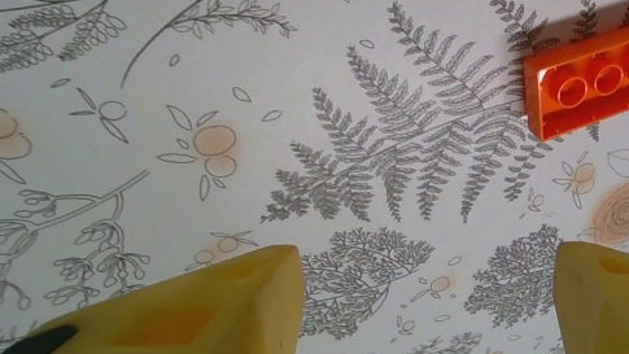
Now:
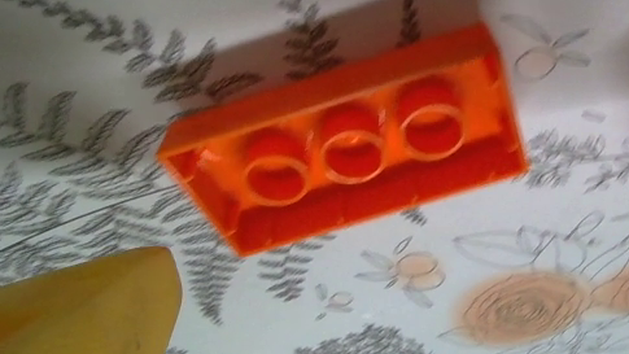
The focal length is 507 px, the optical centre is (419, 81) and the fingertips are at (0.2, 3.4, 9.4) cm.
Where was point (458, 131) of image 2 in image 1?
out of view
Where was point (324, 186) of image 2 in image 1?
[591, 97]
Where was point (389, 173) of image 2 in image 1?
[619, 91]
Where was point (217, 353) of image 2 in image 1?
[450, 251]
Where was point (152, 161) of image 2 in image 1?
[489, 88]
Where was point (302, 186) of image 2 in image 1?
[581, 97]
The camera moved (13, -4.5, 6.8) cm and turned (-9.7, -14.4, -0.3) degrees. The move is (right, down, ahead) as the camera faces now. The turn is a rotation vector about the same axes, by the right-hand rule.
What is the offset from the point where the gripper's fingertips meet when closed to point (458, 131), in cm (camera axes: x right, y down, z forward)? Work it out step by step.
Match in image 1: out of view, so can't triangulate
Estimated depth: about 9.7 cm
Right of the camera = (x - centre x) * depth / focal length = (458 - 419) * 9.7 / 507 = 0.7 cm
Down from the camera = (y - centre y) * depth / focal length = (131 - 81) * 9.7 / 507 = 1.0 cm
Offset = (right, down, depth) - fingertips = (0.7, 1.0, 9.7) - (0.2, 3.4, 9.4) = (0.5, -2.4, 0.3) cm
Would closing now pinch that exact spot? no
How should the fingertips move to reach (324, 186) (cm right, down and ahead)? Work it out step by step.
Match in image 1: (591, 97)
Lens distortion: small
Without the rotation = (591, 97) rotated by (9.7, 14.4, 0.3) degrees = (753, 8)
Parallax in x = 753 - 324 = 429 px
Pixels from centre = 753 - 419 = 334 px
Depth = (focal length * move right - pixels from centre * move ahead) / parallax = (507 * 13 - 334 * 6.8) / 429 = (6591 - 2271.2) / 429 = 4319.8 / 429 = 10.1 cm
Right of the camera = (x - centre x) * depth / focal length = (324 - 419) * 10.1 / 507 = -1.9 cm
Down from the camera = (y - centre y) * depth / focal length = (186 - 81) * 10.1 / 507 = 2.1 cm
Offset = (right, down, depth) - fingertips = (-1.9, 2.1, 10.1) - (0.2, 3.4, 9.4) = (-2.1, -1.3, 0.7) cm
Would closing now pinch that exact spot? maybe
